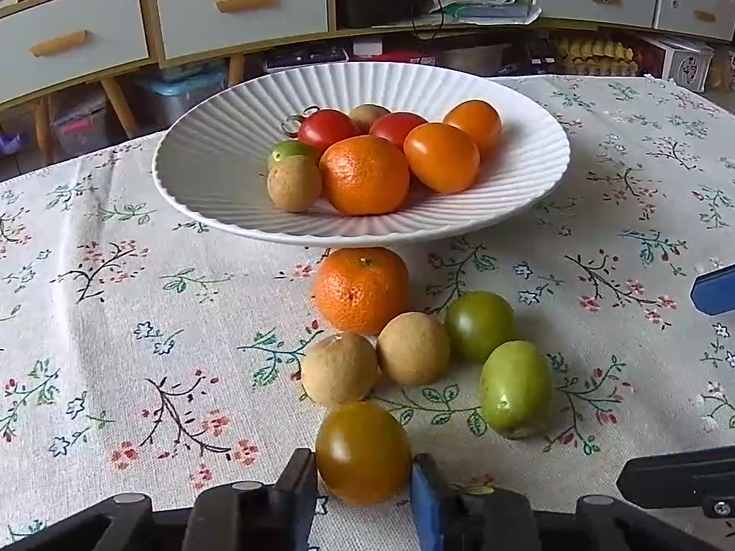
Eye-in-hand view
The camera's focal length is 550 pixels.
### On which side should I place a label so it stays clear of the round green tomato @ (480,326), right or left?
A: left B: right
A

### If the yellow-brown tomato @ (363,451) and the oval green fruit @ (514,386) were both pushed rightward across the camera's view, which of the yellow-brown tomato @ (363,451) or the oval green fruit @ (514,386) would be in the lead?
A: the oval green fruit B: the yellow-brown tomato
A

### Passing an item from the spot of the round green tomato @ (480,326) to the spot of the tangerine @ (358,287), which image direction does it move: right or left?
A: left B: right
A

